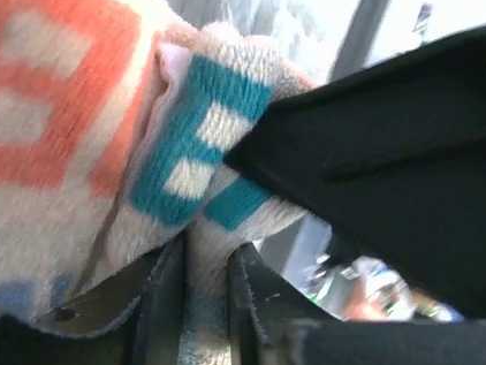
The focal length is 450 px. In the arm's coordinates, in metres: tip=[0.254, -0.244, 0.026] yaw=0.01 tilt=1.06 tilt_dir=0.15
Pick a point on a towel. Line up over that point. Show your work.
Towel: at (48, 121)
Spot straight below the gripper: (152, 210)
Error right in the picture ≈ -0.031 m
Error up in the picture ≈ 0.058 m
Picture right, in the arm's axes = (cos(yaw), sin(yaw)) = (cos(0.01), sin(0.01)) = (1.000, 0.010)
Picture up, in the arm's axes = (-sin(yaw), cos(yaw)) = (-0.010, 1.000)
Move = error right × picture right + error up × picture up = -0.031 × (1.000, 0.010) + 0.058 × (-0.010, 1.000) = (-0.032, 0.058) m
Goal = tip + move = (0.254, -0.244) + (-0.032, 0.058) = (0.222, -0.186) m
Length of the move = √((-0.032)² + 0.058²) = 0.066 m
Lined up before moving (within 0.02 m)? 0.066 ≥ 0.02, so no
